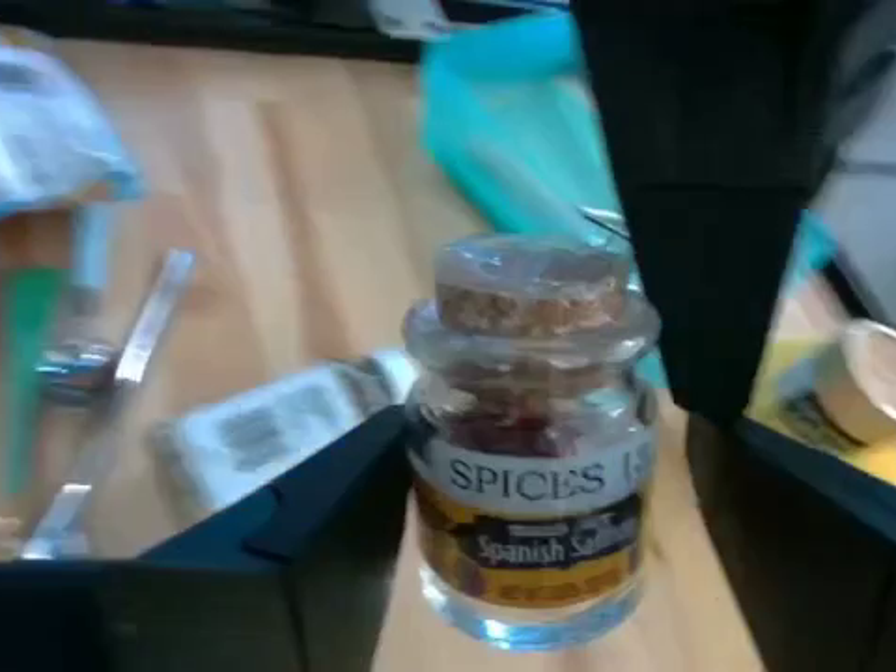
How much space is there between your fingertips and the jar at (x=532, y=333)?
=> Around 1.2 inches.
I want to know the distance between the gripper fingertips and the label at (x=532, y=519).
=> Around 1.1 inches.
